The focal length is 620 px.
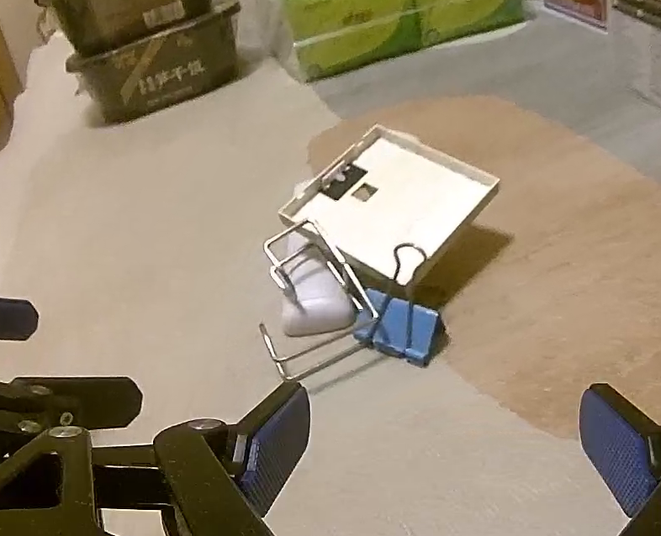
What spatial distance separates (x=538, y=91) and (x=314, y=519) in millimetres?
398

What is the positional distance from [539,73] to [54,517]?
54.7cm

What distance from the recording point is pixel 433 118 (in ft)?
1.619

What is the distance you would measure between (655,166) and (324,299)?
0.237m

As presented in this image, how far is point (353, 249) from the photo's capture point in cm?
32.3

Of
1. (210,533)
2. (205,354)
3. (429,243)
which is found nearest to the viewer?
(210,533)

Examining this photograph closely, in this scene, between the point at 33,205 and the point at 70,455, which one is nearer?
the point at 70,455

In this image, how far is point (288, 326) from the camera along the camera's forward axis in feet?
1.089

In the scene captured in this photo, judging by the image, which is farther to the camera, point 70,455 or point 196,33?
point 196,33

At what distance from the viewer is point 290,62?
63.3 cm

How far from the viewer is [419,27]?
614mm

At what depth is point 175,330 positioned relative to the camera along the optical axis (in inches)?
14.27

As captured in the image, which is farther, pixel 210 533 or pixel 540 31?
pixel 540 31

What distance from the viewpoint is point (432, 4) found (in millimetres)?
603

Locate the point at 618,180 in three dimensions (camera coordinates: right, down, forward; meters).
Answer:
(0.184, -0.057, 0.372)

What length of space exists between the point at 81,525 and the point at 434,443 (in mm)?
212

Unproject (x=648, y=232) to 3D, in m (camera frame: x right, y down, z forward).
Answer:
(0.180, -0.020, 0.326)

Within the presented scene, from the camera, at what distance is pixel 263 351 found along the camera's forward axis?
33.2 centimetres

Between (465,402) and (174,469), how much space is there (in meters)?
0.209

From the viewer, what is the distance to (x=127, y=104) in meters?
0.658

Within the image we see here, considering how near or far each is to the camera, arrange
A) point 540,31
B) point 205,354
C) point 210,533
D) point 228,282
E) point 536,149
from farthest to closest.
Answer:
point 540,31 > point 536,149 > point 228,282 > point 205,354 > point 210,533

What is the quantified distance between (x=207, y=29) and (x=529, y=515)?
1.913 feet

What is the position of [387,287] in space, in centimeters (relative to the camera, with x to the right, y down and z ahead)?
(2.8, 1.0, 31.0)
